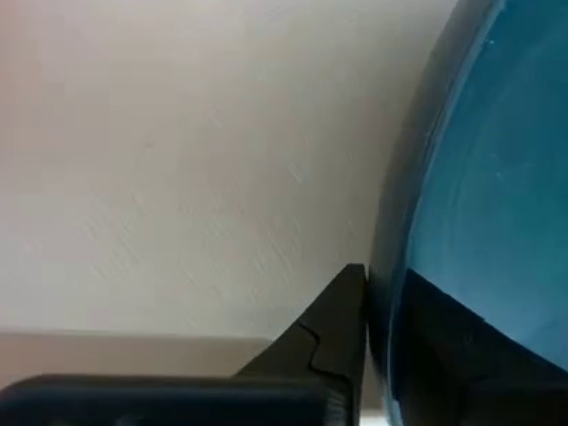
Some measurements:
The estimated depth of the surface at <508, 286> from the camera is 0.13 m.
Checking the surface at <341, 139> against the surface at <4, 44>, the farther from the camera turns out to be the surface at <341, 139>.
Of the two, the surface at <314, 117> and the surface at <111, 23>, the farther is the surface at <314, 117>.
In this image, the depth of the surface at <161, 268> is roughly 0.13 m.
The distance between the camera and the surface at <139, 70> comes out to 0.12 m.
